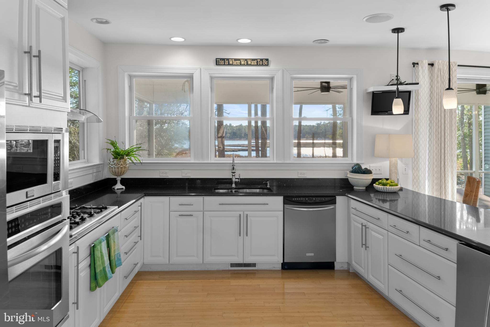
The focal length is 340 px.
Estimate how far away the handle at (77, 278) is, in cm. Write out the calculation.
Edge pixels: (76, 246), (76, 309)
Physical size ≈ 39.3 cm
Size in the image = 309 - 246 = 63 px
Depth = focal length · physical size / size in the image = 340 · 39.3 / 63 = 212.1 cm
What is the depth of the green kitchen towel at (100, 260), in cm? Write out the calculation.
Edge pixels: (101, 236), (101, 286)
Physical size ≈ 36.3 cm
Size in the image = 286 - 236 = 50 px
Depth = focal length · physical size / size in the image = 340 · 36.3 / 50 = 246.8 cm
